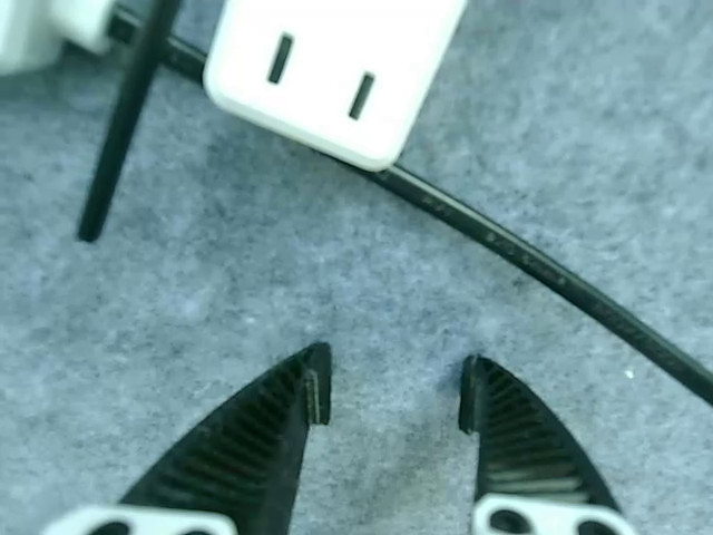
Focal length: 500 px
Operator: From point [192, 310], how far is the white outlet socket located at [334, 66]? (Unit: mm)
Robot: About 86 mm
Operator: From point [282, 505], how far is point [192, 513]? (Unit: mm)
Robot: About 18 mm
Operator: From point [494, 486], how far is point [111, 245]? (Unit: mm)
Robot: About 103 mm
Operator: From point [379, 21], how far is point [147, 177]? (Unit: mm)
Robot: About 76 mm
